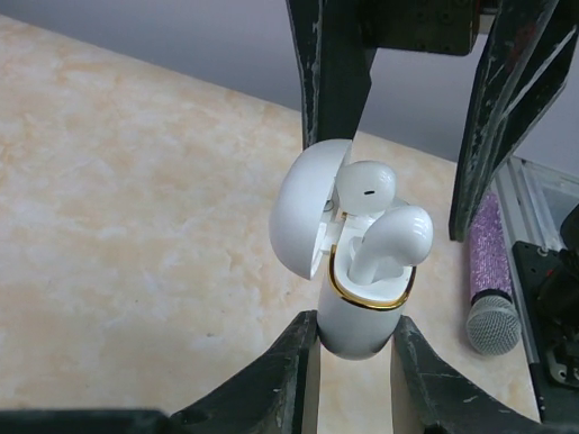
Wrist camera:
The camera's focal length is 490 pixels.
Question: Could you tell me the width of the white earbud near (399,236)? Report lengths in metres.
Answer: Best guess: 0.012 m.

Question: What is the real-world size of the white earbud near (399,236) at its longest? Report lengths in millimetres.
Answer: I'd put the white earbud near (399,236) at 20 mm.

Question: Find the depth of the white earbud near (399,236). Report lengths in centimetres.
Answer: I'd estimate 11.3 cm.

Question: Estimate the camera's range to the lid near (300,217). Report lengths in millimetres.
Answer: Looks like 119 mm.

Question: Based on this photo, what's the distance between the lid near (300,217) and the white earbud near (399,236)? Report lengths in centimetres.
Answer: That's roughly 2.5 cm.

